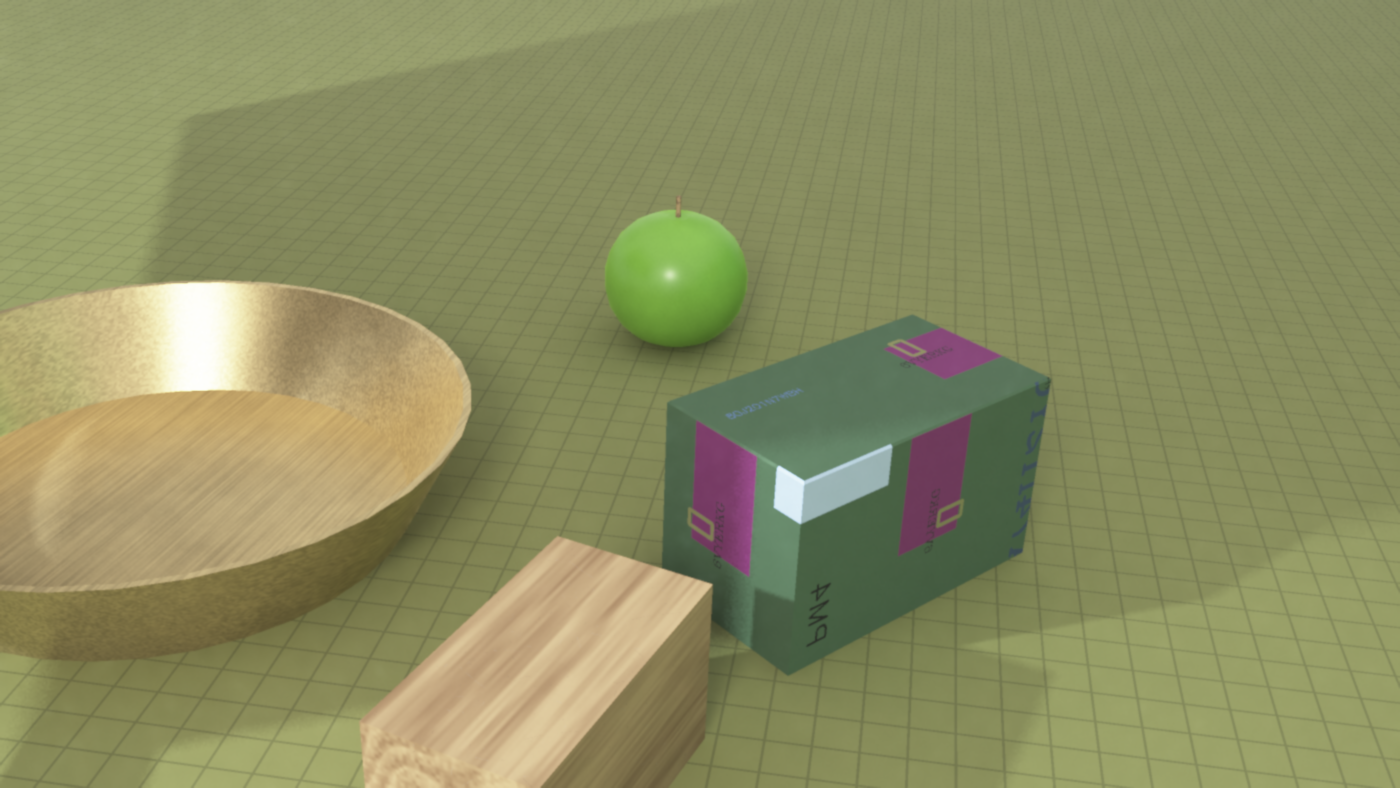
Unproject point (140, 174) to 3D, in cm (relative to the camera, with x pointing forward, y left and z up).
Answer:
(91.5, 34.3, 13.4)

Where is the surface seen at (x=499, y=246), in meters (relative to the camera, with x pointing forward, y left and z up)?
(0.835, 0.112, 0.082)

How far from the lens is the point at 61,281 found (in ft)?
2.526

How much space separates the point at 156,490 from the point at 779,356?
11.52 inches

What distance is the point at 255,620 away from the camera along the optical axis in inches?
19.98

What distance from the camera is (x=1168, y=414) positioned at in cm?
68.6

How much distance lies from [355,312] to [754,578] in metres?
0.246

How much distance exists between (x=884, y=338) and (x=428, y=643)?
202mm

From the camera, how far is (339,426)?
0.639 m

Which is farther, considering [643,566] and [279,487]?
[279,487]

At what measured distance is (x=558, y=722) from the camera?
0.391 meters

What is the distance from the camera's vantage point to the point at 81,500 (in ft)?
1.900

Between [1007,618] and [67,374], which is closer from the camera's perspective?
[1007,618]

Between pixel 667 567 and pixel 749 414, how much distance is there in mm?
73

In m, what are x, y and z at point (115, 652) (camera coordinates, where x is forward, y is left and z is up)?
(0.495, 0.194, -0.086)

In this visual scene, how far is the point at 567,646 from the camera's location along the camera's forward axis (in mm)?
420

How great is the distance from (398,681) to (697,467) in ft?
0.403

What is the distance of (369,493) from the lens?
59.2cm

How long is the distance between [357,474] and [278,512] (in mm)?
39

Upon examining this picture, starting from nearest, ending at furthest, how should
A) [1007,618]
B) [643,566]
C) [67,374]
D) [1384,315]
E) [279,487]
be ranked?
[643,566]
[1007,618]
[279,487]
[67,374]
[1384,315]

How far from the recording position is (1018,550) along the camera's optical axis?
575 millimetres

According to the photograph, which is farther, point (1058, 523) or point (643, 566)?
point (1058, 523)

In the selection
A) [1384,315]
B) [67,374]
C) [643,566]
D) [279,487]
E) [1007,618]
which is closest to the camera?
[643,566]
